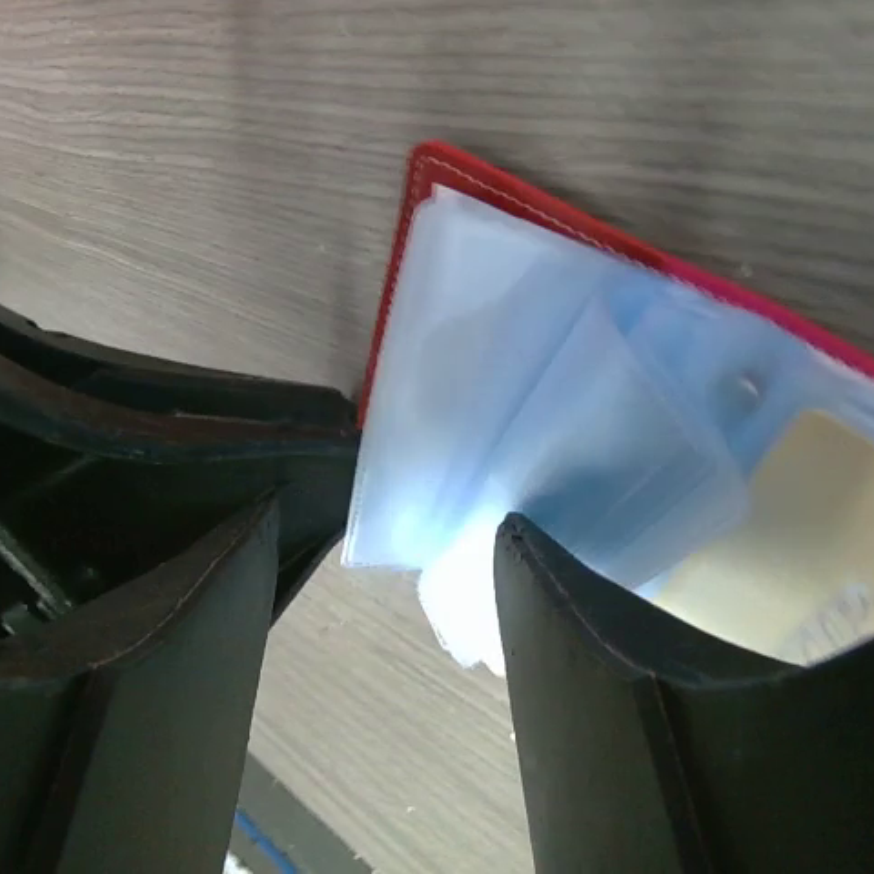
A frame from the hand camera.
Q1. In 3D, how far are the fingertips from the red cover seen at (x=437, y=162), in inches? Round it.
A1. Approx. 3 inches.

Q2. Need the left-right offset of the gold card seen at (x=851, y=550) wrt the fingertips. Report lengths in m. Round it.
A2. Right 0.08 meters.

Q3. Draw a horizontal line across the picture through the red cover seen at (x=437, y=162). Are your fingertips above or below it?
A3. Below.

